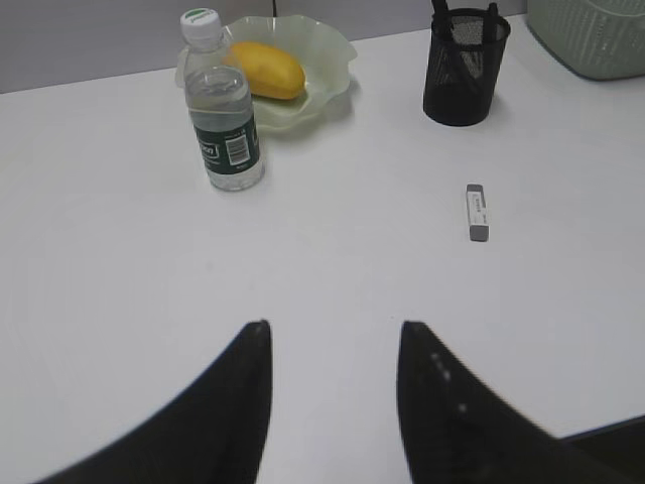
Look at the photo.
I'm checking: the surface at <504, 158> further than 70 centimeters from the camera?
no

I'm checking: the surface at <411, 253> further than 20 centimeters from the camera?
yes

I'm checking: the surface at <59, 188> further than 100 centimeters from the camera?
no

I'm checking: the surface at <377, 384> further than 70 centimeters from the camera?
no

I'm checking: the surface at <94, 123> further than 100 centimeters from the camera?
no

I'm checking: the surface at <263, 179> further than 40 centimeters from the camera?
yes

